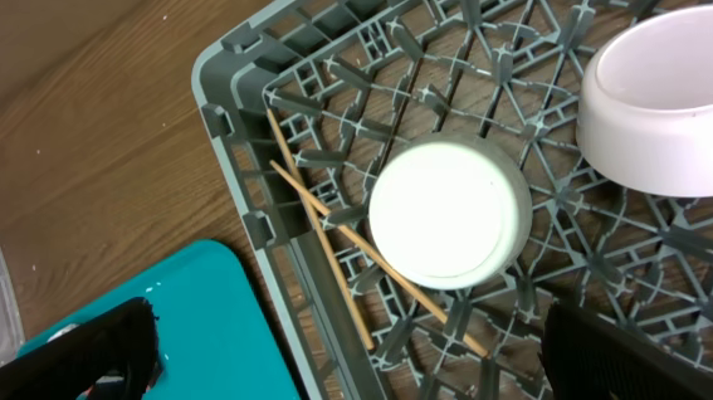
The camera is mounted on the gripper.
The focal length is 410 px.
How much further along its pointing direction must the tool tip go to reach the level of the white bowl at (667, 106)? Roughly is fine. Along the tool axis, the white bowl at (667, 106) sits beyond the tool tip by 0.13 m.
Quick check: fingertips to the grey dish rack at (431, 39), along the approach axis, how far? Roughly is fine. Ignoring sideways offset, the grey dish rack at (431, 39) is ahead of the fingertips along the gripper's pointing direction by 0.30 m.
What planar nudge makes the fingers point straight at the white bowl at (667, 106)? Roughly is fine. Aligning the claw with the white bowl at (667, 106) in the gripper's frame takes 0.16 m to the right and 0.02 m up.
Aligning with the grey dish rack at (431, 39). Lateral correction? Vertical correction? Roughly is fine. Lining up the fingers on the grey dish rack at (431, 39) means moving them 0.07 m to the right and 0.03 m up.
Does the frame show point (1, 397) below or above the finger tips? Point (1, 397) appears below the finger tips in the frame.
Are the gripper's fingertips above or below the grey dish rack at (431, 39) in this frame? The gripper's fingertips appear below the grey dish rack at (431, 39) in the frame.
